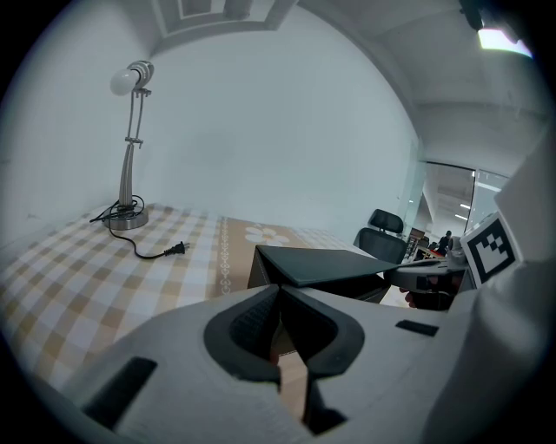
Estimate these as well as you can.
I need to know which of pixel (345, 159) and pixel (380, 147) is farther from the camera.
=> pixel (380, 147)
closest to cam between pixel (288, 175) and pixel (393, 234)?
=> pixel (288, 175)
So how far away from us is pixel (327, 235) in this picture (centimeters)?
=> 75.2
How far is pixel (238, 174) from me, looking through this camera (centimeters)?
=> 54.7
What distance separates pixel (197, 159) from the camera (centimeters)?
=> 46.2
